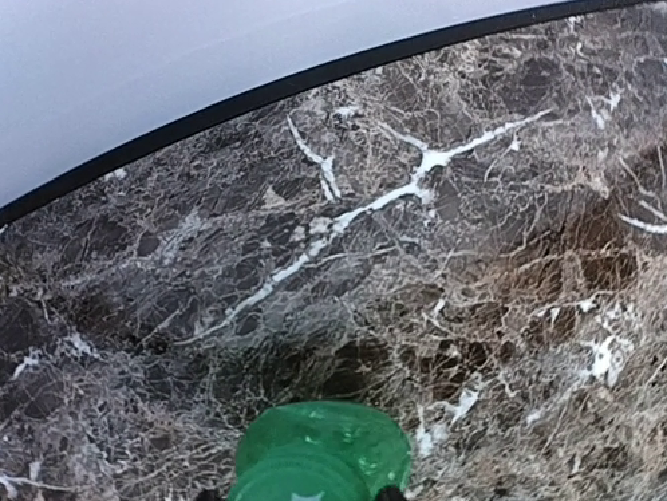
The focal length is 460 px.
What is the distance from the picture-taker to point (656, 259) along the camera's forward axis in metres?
0.252

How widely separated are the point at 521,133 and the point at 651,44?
190 millimetres

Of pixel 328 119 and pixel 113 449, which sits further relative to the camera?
pixel 328 119

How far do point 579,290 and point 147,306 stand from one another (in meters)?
0.262

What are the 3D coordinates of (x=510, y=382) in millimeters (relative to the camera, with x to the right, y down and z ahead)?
(99, 72, 235)

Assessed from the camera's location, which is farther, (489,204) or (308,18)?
(308,18)

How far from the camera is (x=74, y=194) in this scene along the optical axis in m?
0.297

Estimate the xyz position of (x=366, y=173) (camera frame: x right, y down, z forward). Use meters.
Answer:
(0.021, -0.048, 0.284)

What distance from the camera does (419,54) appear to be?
31.8cm

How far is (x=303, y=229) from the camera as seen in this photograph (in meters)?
0.273

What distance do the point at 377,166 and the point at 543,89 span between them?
0.471ft

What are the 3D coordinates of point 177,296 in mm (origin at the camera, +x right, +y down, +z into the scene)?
(-94, 28, 264)

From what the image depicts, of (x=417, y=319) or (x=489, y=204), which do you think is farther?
(x=489, y=204)

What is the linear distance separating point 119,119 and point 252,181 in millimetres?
120

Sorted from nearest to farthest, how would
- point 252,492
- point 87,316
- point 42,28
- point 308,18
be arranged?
point 252,492 → point 42,28 → point 87,316 → point 308,18

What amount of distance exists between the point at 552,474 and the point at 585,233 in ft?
0.477

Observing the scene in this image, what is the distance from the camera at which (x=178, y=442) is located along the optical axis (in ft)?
0.769

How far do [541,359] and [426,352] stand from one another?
6.8 cm

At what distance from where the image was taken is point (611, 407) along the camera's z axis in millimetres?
224

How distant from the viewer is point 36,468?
0.754 feet

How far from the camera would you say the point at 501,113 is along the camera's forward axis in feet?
0.964

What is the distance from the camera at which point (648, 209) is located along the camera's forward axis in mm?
264

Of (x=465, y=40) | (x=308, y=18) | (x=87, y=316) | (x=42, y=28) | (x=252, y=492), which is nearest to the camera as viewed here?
(x=252, y=492)
